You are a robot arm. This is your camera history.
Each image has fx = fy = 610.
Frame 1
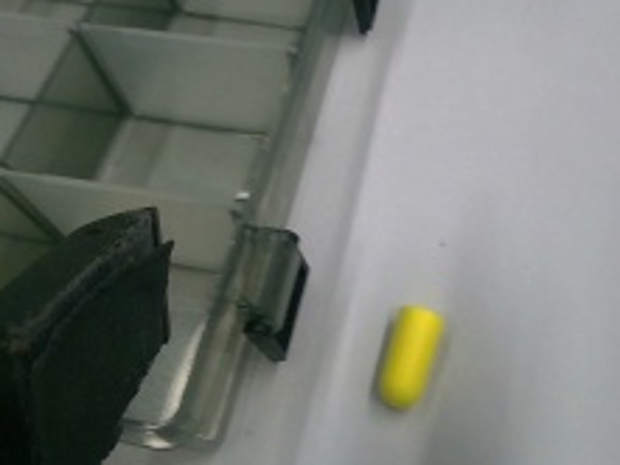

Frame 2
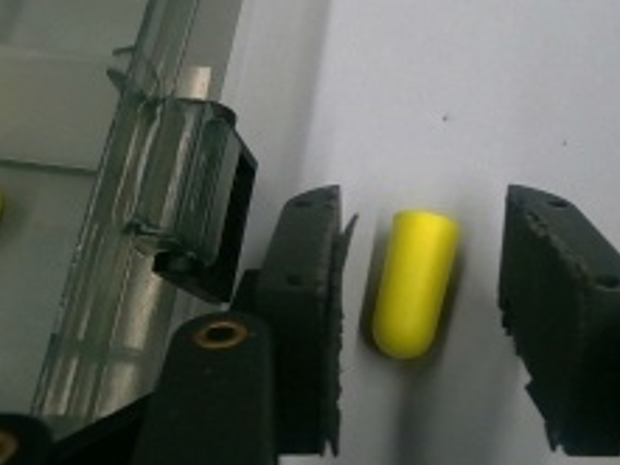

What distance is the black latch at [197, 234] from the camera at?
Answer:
8.9 centimetres
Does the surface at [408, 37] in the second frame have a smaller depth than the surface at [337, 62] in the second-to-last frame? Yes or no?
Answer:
yes
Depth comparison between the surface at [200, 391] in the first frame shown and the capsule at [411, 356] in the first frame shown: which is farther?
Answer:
the capsule at [411, 356] in the first frame shown
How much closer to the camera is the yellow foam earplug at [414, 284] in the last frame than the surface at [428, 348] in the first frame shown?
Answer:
5.2 centimetres
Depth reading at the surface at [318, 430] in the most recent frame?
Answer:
7.3 centimetres
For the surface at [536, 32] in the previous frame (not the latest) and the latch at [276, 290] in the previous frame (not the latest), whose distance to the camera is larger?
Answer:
the surface at [536, 32] in the previous frame (not the latest)
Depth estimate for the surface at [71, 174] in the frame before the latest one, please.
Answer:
18.4 centimetres
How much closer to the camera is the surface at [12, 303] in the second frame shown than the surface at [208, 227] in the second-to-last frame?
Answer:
3.6 centimetres
